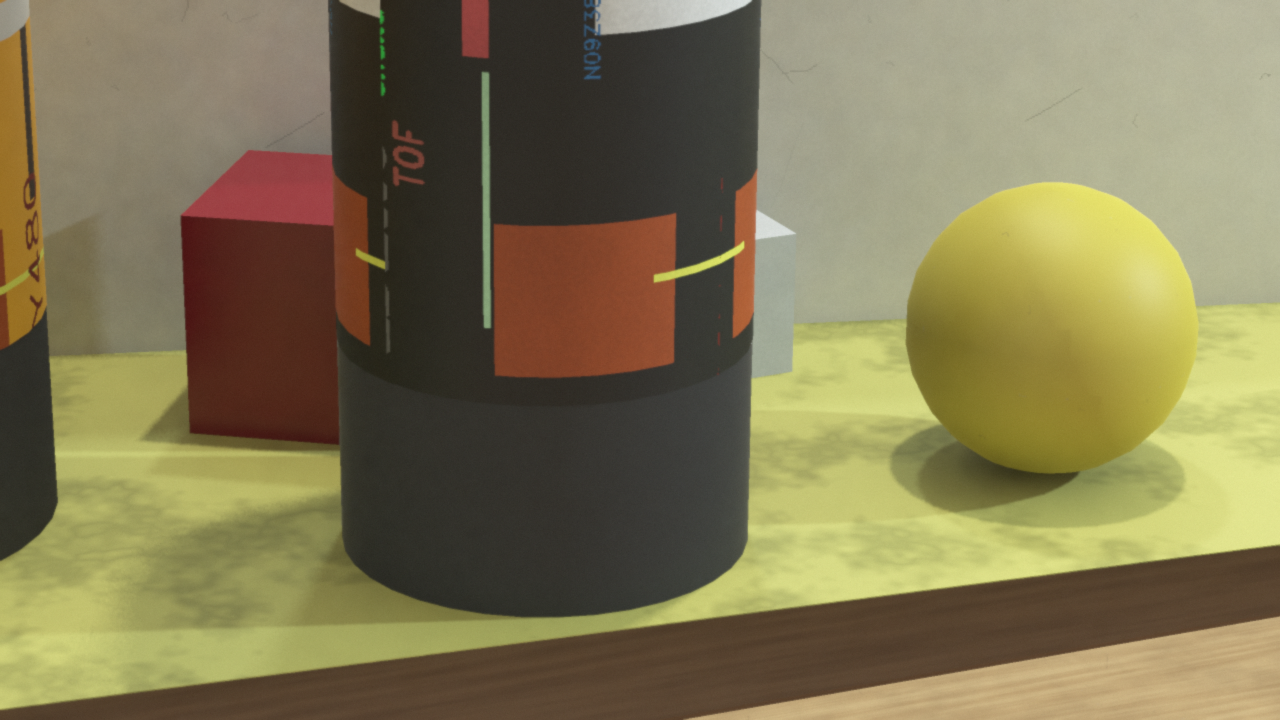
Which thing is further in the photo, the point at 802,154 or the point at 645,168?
the point at 802,154

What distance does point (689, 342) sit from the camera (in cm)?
54.3

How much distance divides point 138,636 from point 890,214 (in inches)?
8.69

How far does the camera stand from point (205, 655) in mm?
535

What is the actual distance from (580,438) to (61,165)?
17.1 cm

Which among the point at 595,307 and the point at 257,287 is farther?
the point at 257,287

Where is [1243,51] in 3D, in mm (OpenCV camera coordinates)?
(133, -68, 690)

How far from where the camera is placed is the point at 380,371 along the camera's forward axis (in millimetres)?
548

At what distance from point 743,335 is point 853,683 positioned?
0.07m

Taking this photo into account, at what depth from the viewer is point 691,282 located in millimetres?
540

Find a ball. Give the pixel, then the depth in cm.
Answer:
[1051,328], 58.2 cm

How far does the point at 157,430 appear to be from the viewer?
63.2cm

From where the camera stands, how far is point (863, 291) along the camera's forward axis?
0.70m

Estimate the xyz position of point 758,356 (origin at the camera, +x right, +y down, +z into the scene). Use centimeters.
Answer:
(2.5, -0.1, 66.2)

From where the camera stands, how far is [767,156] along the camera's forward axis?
26.83 inches

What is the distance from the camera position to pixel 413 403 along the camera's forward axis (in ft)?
1.78

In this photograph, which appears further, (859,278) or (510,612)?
(859,278)

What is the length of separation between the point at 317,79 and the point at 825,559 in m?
0.16
